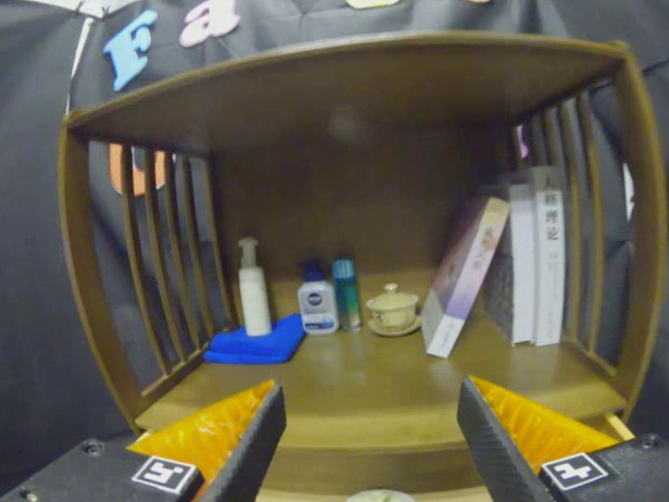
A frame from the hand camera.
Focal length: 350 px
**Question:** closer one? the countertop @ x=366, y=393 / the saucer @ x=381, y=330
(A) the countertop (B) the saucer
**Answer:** A

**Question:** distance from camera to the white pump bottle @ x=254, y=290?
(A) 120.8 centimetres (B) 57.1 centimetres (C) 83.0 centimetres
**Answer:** B

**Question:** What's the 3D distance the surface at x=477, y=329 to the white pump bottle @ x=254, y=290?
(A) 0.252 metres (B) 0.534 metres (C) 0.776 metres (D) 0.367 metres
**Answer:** D

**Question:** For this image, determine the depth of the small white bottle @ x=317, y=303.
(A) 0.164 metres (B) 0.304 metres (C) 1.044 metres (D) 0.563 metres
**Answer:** D

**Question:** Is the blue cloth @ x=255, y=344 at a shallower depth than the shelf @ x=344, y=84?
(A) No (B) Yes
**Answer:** A

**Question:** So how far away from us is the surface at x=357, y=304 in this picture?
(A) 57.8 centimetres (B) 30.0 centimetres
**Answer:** A

